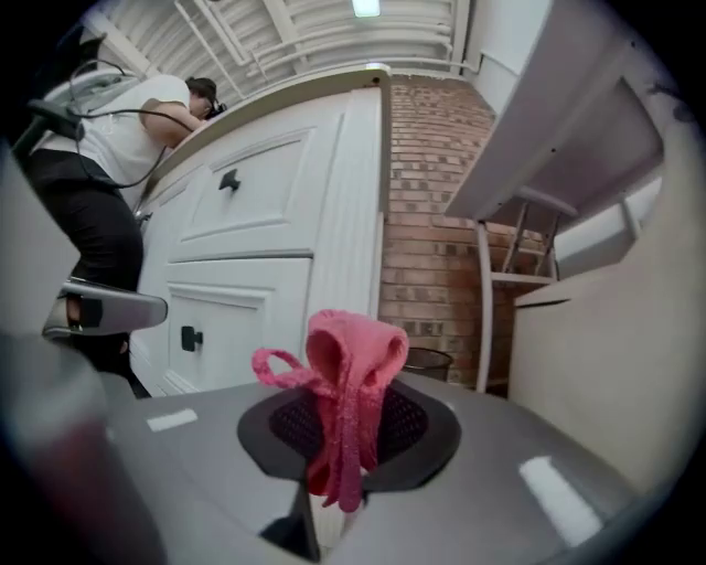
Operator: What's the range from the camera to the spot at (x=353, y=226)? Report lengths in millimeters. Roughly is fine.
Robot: 141 mm
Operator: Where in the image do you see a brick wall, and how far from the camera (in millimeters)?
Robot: (x=425, y=199), 643 mm
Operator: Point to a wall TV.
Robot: I don't see the wall TV anywhere in the frame.
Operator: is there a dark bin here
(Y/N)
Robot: Y
